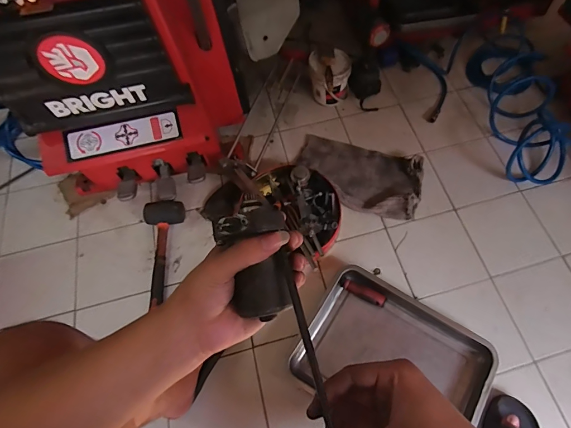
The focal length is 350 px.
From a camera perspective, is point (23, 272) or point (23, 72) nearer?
point (23, 72)

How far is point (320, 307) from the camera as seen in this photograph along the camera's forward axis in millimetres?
800

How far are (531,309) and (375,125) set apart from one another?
2.171 feet

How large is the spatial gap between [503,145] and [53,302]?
1.29 metres

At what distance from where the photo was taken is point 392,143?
104.8 centimetres

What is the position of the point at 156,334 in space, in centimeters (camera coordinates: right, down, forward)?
(-10.3, 9.7, 29.3)

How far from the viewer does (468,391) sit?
69.7 centimetres

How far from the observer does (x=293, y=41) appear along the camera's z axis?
1.10m

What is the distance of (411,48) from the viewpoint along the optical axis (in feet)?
3.78

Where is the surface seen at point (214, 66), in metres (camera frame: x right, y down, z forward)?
(-0.169, -0.361, 0.874)

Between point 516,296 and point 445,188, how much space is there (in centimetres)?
32.8

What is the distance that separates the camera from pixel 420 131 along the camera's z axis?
1047 millimetres

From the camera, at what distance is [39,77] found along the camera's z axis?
68.1 centimetres

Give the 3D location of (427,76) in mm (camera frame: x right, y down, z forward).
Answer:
(481, -462, 1138)

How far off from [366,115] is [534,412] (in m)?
0.87

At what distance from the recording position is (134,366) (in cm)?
28.8

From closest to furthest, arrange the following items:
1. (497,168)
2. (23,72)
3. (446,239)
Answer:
(23,72) < (446,239) < (497,168)

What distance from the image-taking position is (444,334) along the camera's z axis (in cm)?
75.2

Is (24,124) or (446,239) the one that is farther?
(446,239)

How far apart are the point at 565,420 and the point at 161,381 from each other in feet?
2.64

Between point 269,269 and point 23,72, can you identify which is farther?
point 23,72

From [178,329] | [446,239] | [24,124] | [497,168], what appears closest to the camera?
[178,329]

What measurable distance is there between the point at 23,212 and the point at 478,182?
128.6 cm
